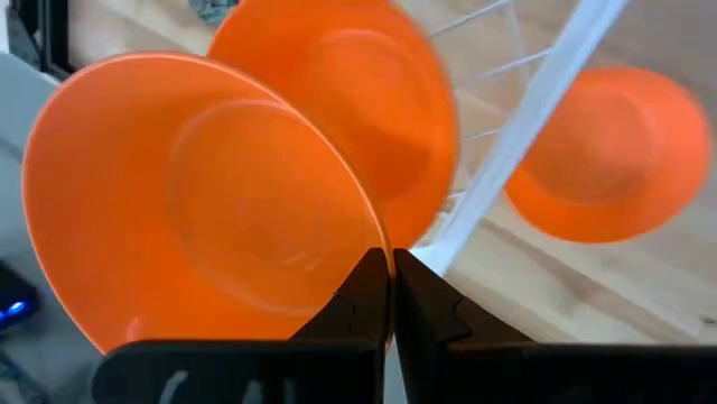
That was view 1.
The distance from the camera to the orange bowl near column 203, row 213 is fifteen centimetres.
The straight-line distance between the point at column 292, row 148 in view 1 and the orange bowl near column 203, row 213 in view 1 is five centimetres.
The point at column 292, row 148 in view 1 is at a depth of thirteen centimetres.
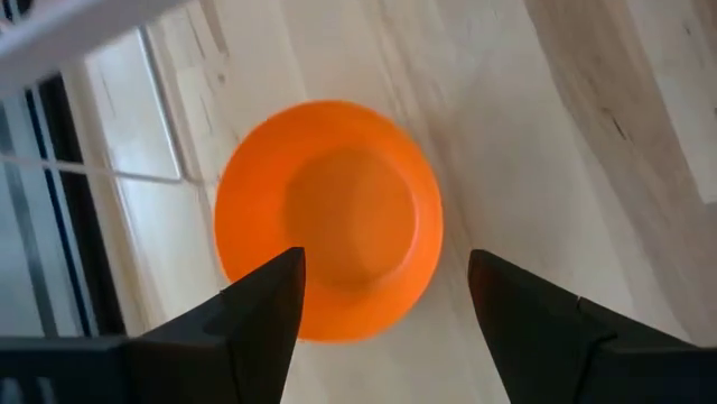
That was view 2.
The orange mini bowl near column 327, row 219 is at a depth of twenty-two centimetres.
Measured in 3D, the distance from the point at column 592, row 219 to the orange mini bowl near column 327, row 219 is fourteen centimetres.
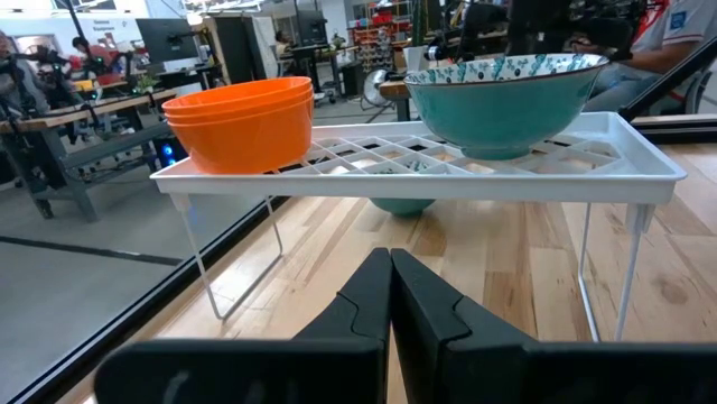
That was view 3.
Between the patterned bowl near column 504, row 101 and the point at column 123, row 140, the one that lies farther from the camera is the point at column 123, row 140.
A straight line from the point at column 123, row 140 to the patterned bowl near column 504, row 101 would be three hundred sixty-nine centimetres long.
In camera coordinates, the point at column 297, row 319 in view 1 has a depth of fourteen centimetres.
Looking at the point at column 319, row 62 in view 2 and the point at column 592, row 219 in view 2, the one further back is the point at column 319, row 62 in view 2.
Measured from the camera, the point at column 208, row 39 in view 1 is thirty-seven centimetres away.
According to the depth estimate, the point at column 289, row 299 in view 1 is fifteen centimetres from the camera.
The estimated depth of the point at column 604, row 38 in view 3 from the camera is forty centimetres.
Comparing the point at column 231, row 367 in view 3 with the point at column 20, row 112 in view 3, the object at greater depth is the point at column 20, row 112 in view 3.
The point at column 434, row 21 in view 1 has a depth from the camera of twenty-nine centimetres.
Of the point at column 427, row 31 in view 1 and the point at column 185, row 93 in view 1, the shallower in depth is the point at column 185, row 93 in view 1.
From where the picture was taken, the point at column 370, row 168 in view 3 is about twenty-five centimetres away.
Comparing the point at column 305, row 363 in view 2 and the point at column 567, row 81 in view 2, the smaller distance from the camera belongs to the point at column 567, row 81 in view 2.
